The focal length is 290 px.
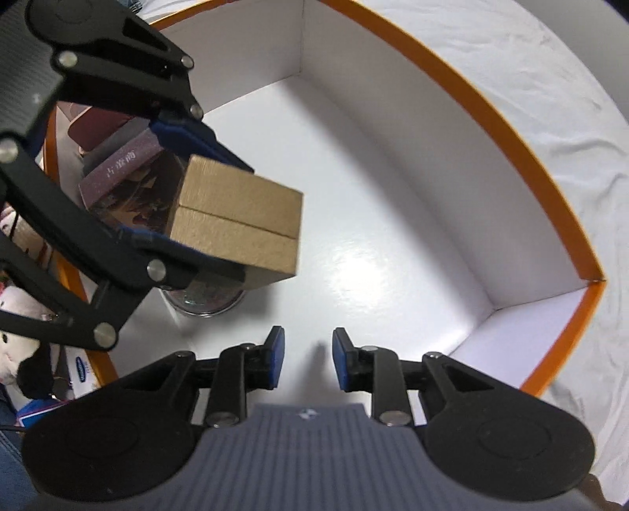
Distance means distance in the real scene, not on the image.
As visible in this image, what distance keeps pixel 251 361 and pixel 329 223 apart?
141 millimetres

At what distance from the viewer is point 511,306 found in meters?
0.190

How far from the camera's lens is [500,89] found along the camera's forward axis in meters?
0.281

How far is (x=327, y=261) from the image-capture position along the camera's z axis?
20.4 cm

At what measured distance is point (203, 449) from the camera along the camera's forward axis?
4.5 cm

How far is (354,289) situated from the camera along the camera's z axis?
0.638 ft

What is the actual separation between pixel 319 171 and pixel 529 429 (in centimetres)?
21.6

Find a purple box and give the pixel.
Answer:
[118,165]

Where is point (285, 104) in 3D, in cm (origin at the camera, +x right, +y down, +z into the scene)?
(-2.3, -14.5, 23.7)

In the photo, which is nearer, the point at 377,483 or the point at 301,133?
the point at 377,483

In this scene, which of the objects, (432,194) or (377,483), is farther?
(432,194)

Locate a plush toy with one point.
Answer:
(16, 354)

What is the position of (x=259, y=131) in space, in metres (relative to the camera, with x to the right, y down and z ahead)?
(-0.044, -0.113, 0.229)

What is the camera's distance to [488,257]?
0.625ft

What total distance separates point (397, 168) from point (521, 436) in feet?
0.725

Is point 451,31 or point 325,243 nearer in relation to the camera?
point 325,243

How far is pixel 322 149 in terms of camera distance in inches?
8.98

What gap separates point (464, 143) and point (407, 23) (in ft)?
1.094

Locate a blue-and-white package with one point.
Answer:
[39, 410]

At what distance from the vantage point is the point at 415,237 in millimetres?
215
